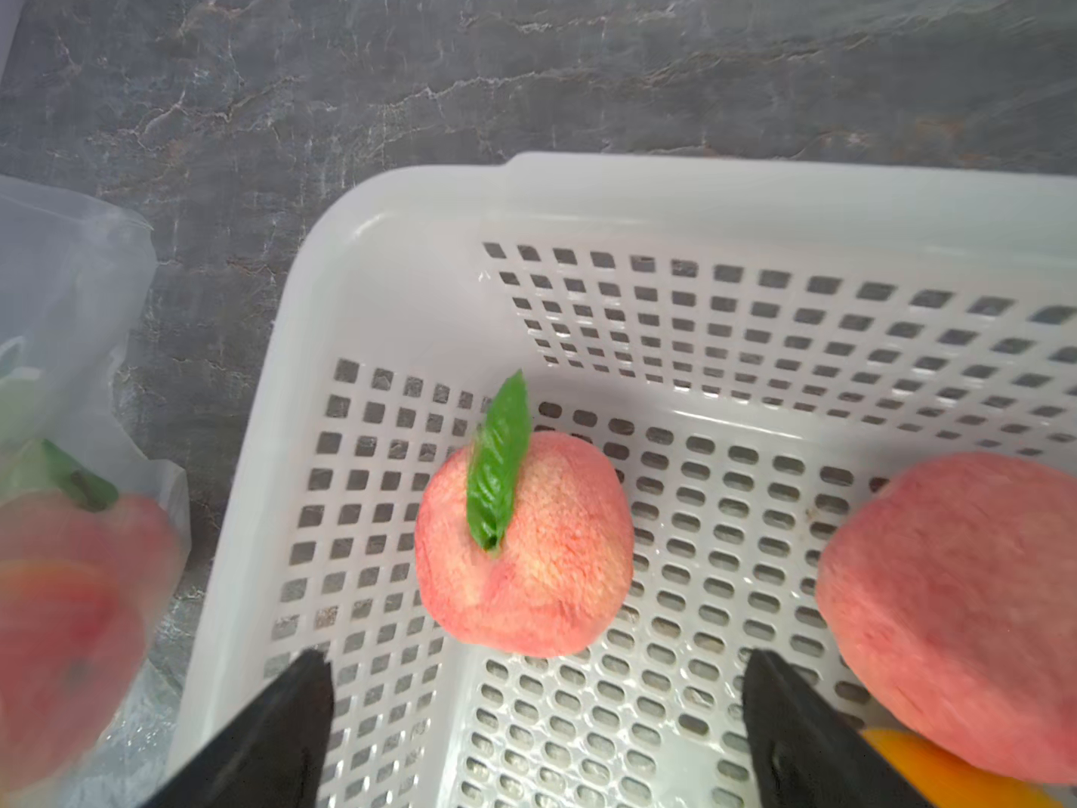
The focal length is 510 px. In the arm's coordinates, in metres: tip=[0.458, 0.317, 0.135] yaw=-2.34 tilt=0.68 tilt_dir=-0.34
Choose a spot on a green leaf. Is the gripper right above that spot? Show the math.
Green leaf: pixel (498, 465)
Spot straight below the gripper: (594, 615)
Error right in the picture ≈ -0.027 m
Error up in the picture ≈ 0.039 m
Picture right, in the arm's axes = (cos(yaw), sin(yaw)) = (cos(-2.34), sin(-2.34)) = (-0.696, -0.718)
Picture up, in the arm's axes = (-sin(yaw), cos(yaw)) = (0.718, -0.696)
Move = error right × picture right + error up × picture up = -0.027 × (-0.696, -0.718) + 0.039 × (0.718, -0.696) = (0.047, -0.008) m
New position = tip + move = (0.458, 0.317) + (0.047, -0.008) = (0.505, 0.309) m
Length of the move = √(0.047² + (-0.008)²) = 0.048 m
Lined up (within 0.02 m)? 0.048 ≥ 0.02, so no
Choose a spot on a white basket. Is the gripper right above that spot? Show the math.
White basket: pixel (668, 181)
Spot straight below the gripper: (594, 615)
Error right in the picture ≈ 0.026 m
Error up in the picture ≈ 0.095 m
Picture right, in the arm's axes = (cos(yaw), sin(yaw)) = (cos(-2.34), sin(-2.34)) = (-0.696, -0.718)
Picture up, in the arm's axes = (-sin(yaw), cos(yaw)) = (0.718, -0.696)
Move = error right × picture right + error up × picture up = 0.026 × (-0.696, -0.718) + 0.095 × (0.718, -0.696) = (0.050, -0.085) m
New position = tip + move = (0.458, 0.317) + (0.050, -0.085) = (0.508, 0.232) m
Length of the move = √(0.050² + (-0.085)²) = 0.099 m
Lined up (within 0.02 m)? 0.099 ≥ 0.02, so no
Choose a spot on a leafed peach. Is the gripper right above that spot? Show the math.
Leafed peach: pixel (535, 558)
Spot straight below the gripper: (594, 615)
Error right in the picture ≈ -0.015 m
Error up in the picture ≈ 0.014 m
Picture right, in the arm's axes = (cos(yaw), sin(yaw)) = (cos(-2.34), sin(-2.34)) = (-0.696, -0.718)
Picture up, in the arm's axes = (-sin(yaw), cos(yaw)) = (0.718, -0.696)
Move = error right × picture right + error up × picture up = -0.015 × (-0.696, -0.718) + 0.014 × (0.718, -0.696) = (0.020, 0.001) m
New position = tip + move = (0.458, 0.317) + (0.020, 0.001) = (0.478, 0.318) m
Length of the move = √(0.020² + 0.001²) = 0.02002 m
Lined up (within 0.02 m)? 0.02002 ≥ 0.02, so no
